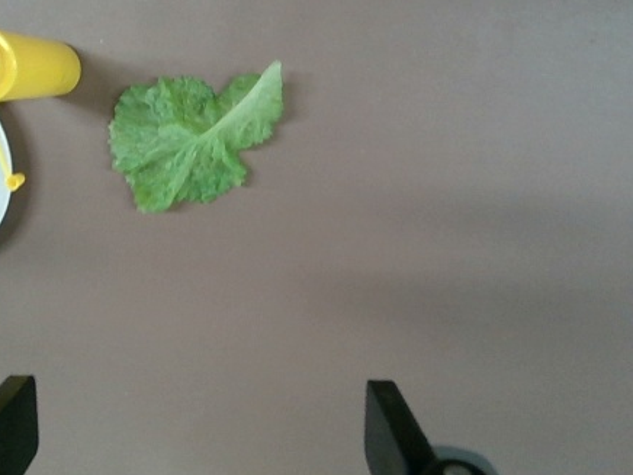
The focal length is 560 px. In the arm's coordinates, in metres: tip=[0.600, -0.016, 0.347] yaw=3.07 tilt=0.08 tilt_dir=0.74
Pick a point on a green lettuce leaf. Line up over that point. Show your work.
Green lettuce leaf: at (189, 135)
Spot straight below the gripper: (248, 188)
Error right in the image ≈ -0.049 m
Error up in the image ≈ 0.050 m
Image right, in the arm's axes = (cos(yaw), sin(yaw)) = (cos(3.07), sin(3.07)) = (-0.997, 0.072)
Image up, in the arm's axes = (-sin(yaw), cos(yaw)) = (-0.072, -0.997)
Move = error right × image right + error up × image up = -0.049 × (-0.997, 0.072) + 0.050 × (-0.072, -0.997) = (0.045, -0.053) m
Target = tip + move = (0.600, -0.016) + (0.045, -0.053) = (0.645, -0.069) m
Distance to move = √(0.045² + (-0.053)²) = 0.070 m
Lined up to begin with (within 0.02 m)? 0.070 ≥ 0.02, so no
